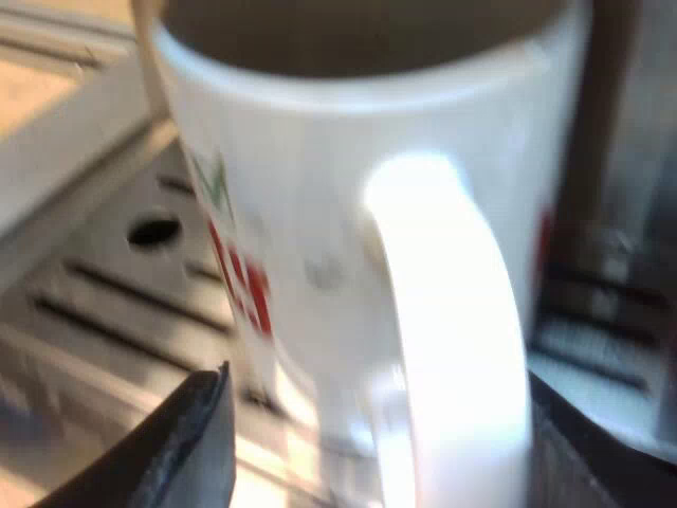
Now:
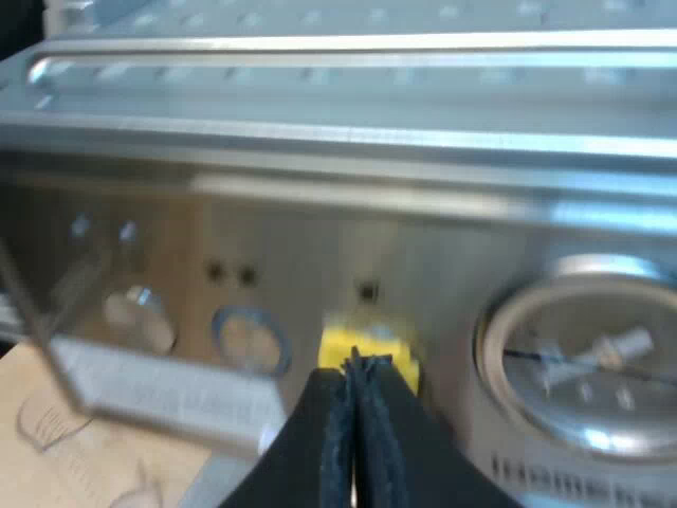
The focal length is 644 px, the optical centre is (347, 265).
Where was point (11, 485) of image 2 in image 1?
out of view
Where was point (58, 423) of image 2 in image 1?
out of view
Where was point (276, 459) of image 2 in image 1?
on the gripper
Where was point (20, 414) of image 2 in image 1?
out of view
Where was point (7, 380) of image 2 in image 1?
out of view
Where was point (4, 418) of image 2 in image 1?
out of view
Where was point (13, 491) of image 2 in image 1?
out of view
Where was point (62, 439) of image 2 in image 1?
out of view
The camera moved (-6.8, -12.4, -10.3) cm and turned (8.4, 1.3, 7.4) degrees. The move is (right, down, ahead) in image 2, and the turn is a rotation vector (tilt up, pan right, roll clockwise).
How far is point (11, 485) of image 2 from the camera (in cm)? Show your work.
In image 1: out of view, so can't triangulate
Estimated depth ~ 47.6 cm
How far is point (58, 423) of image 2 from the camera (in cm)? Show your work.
In image 1: out of view, so can't triangulate
Estimated depth ~ 51.9 cm
